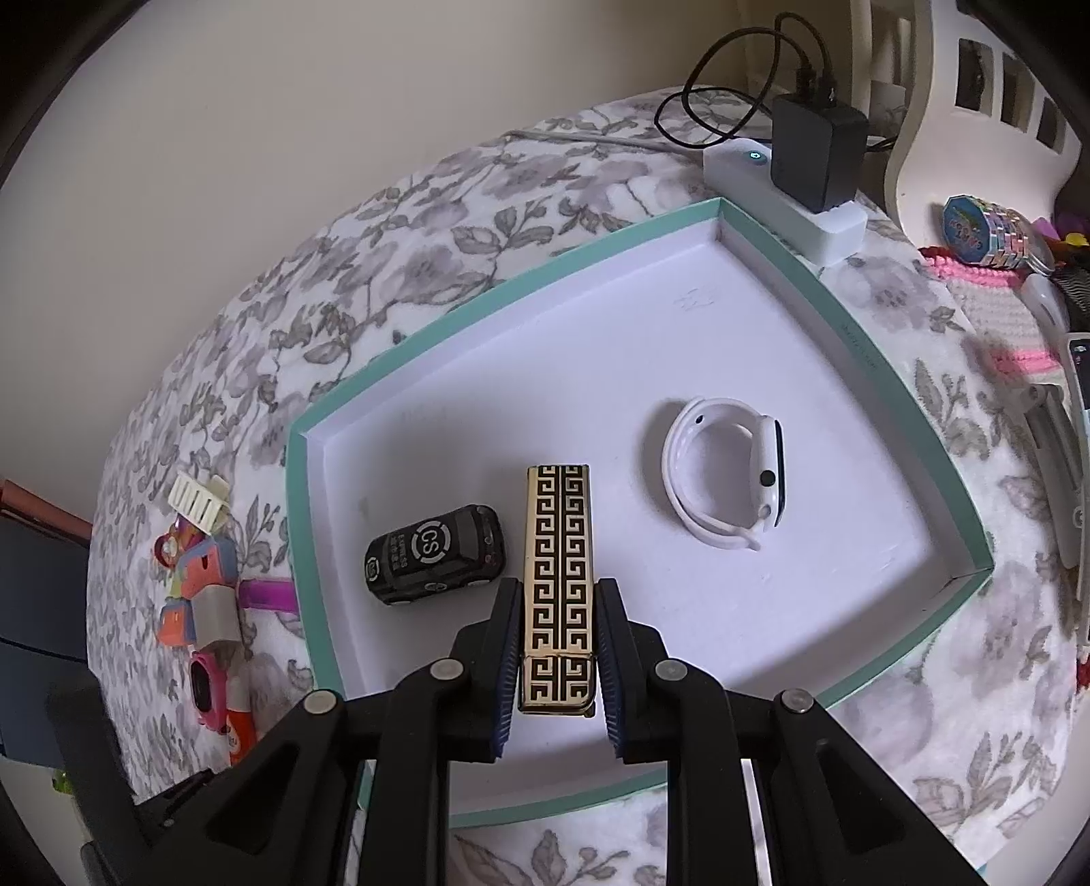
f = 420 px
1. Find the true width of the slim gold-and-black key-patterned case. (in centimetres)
2.0 cm
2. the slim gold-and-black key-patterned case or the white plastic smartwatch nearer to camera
the slim gold-and-black key-patterned case
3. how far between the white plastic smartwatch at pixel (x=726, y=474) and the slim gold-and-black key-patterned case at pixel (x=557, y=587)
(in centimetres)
9.4 cm
